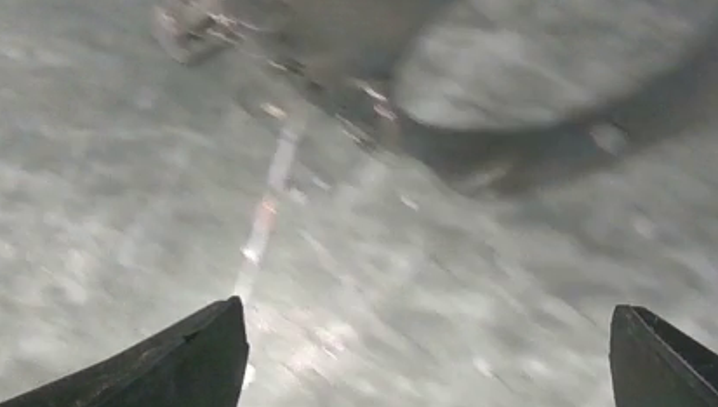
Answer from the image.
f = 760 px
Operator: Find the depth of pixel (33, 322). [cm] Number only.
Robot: 27.5
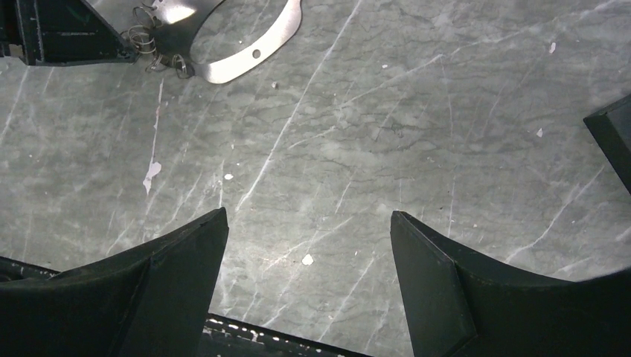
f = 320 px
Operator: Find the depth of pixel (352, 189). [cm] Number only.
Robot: 28.2
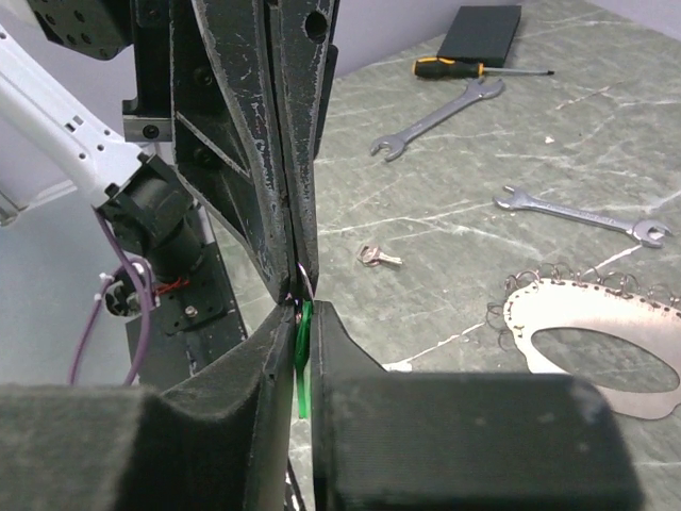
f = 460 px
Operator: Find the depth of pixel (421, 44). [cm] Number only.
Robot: 78.8
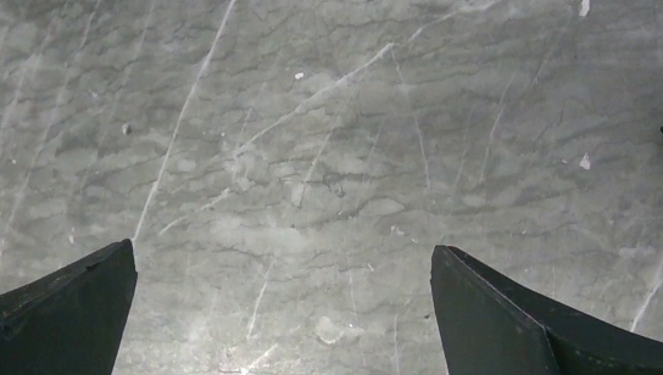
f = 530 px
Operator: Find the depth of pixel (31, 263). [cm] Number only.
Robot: 28.9
